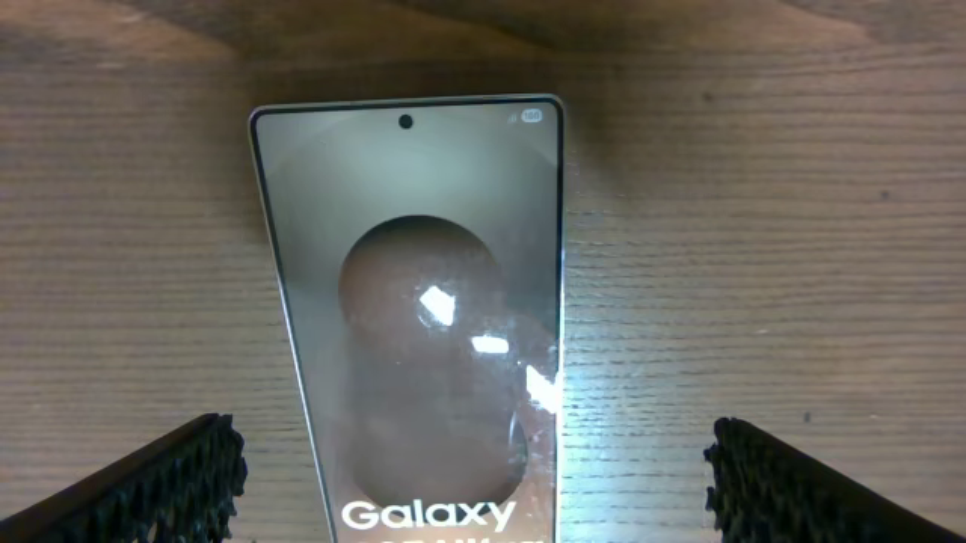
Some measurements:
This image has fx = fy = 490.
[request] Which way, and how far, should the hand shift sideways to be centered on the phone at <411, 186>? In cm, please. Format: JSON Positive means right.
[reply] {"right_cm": -1.8}
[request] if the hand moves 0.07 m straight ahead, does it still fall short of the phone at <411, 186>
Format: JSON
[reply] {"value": false}
